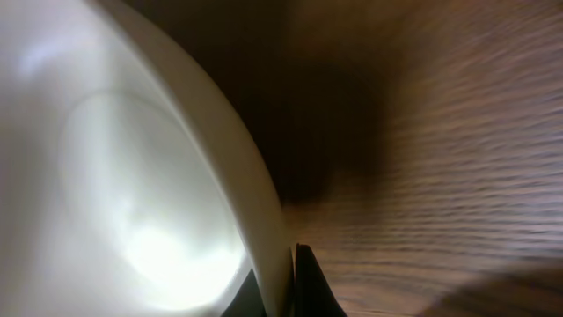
**Let me check the distance from the surface at (169, 16) to the surface at (178, 102). Measure in cm.**
approx 7.7 cm

**Camera distance of the surface at (544, 144) in cm?**
About 7.5 cm.

**Answer this for the image: the surface at (178, 102) closer to the camera than the surface at (363, 114)? Yes or no?**
Yes.

